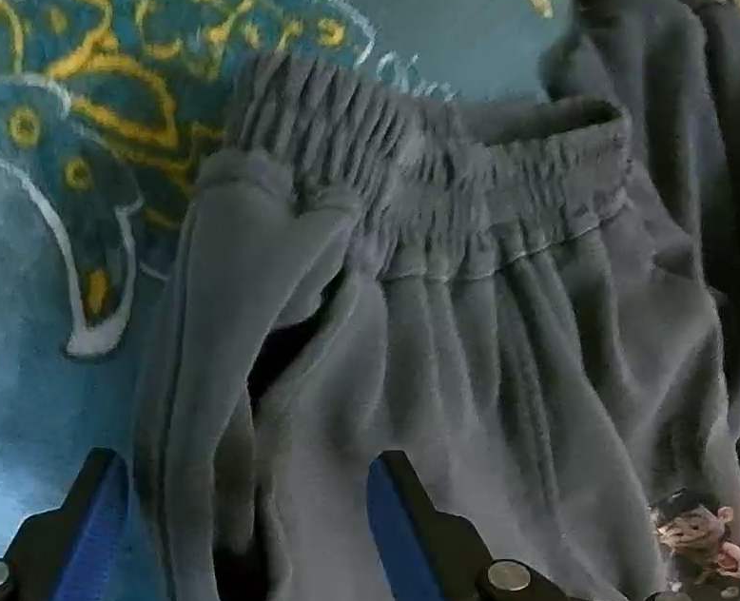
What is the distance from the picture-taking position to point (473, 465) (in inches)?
7.85

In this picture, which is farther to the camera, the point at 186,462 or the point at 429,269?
the point at 429,269

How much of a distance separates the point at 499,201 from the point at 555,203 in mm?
31

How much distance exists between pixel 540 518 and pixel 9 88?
238 millimetres

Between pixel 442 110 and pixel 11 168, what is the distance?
14.7cm

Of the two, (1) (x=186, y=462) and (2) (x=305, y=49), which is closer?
(1) (x=186, y=462)

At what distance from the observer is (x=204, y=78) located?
163 millimetres

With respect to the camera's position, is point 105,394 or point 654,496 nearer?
point 105,394

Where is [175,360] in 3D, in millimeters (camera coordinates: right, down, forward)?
(-41, 13, 118)

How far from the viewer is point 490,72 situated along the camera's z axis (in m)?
0.260

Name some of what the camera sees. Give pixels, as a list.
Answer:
- darker grey garment [737,96]

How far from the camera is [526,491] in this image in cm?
21.6

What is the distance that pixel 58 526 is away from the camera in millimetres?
78

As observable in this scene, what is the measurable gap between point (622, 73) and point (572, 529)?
252 millimetres

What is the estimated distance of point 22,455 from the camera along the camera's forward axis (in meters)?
0.124

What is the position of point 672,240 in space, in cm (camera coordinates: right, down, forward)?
(16.4, -3.1, 28.1)

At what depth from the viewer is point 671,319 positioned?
26.5 cm

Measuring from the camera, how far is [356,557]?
0.152 meters
